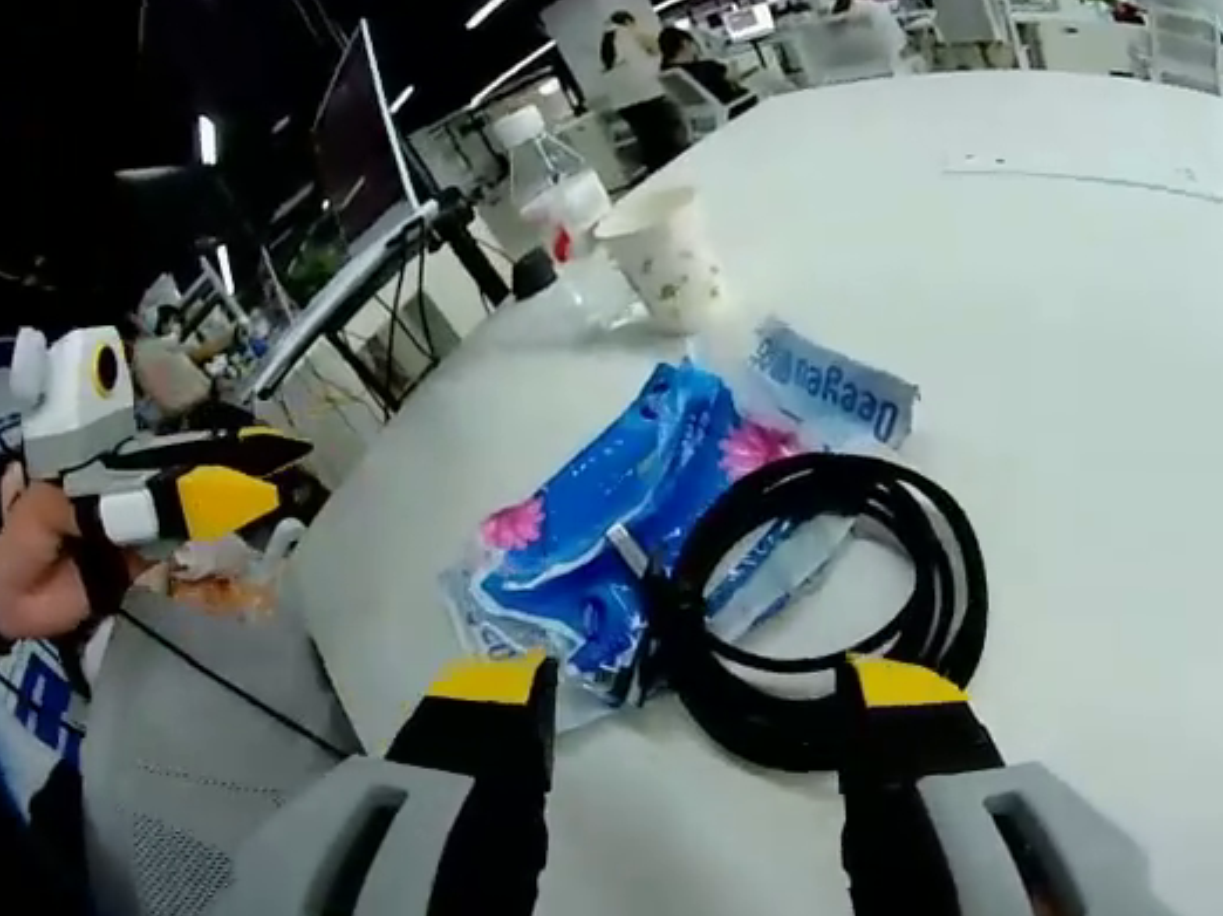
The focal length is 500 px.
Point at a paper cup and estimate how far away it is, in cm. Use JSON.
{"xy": [650, 235], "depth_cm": 26.0}
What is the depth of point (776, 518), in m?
0.176
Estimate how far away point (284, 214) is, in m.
3.071
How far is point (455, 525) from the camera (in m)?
0.276
